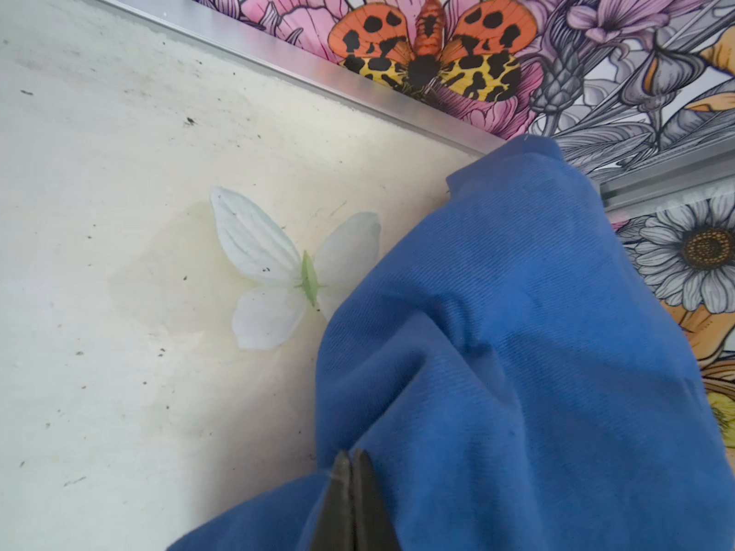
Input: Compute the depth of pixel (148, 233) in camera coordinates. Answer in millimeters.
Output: Its depth is about 148 millimeters.
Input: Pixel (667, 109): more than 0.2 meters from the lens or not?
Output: Yes
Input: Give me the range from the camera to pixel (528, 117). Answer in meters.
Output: It's roughly 0.297 meters from the lens.
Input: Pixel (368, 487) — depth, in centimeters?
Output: The camera is 7.3 centimeters from pixel (368, 487).
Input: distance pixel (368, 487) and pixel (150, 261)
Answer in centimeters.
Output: My estimate is 14.1 centimeters.
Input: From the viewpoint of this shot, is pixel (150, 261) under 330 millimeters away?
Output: Yes
